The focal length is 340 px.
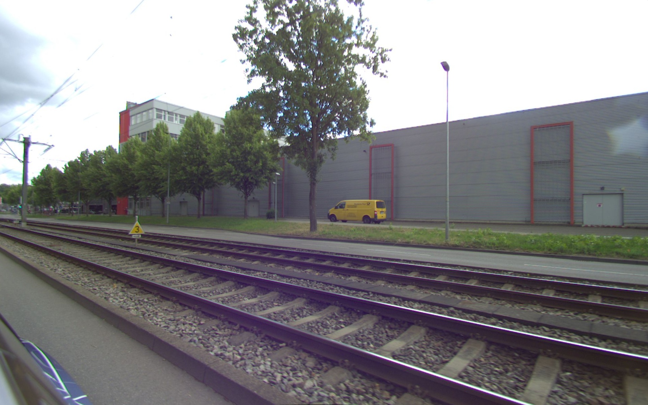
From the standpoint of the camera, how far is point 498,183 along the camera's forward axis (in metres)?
28.2

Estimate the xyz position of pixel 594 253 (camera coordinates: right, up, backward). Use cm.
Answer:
(977, -180, -1195)

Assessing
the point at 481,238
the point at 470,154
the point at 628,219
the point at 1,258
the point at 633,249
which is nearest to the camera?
the point at 1,258

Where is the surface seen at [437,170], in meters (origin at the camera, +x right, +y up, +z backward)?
(11.03, 2.79, -31.35)

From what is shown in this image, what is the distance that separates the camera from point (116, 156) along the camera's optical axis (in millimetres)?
61157

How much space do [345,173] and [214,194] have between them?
79.3 feet

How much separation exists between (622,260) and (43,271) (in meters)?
16.6

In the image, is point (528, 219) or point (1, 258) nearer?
point (1, 258)

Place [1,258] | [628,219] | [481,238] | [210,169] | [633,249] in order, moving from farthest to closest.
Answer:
[210,169] > [628,219] > [481,238] > [633,249] > [1,258]

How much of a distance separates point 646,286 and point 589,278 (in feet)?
3.53

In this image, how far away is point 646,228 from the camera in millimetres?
21728

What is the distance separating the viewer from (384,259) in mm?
10853

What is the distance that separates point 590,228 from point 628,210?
115 inches

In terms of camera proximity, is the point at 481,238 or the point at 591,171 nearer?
the point at 481,238

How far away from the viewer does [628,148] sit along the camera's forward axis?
23.4 m

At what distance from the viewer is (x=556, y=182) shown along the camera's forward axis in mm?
25763

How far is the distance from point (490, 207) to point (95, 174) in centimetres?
6039

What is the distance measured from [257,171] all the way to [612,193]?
29308 mm

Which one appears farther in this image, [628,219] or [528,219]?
[528,219]

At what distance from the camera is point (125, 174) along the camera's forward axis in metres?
52.0

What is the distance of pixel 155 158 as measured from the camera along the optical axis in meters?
47.7

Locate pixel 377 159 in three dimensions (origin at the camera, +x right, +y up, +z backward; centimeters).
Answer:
(611, 424, -3534)

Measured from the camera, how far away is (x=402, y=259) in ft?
35.9
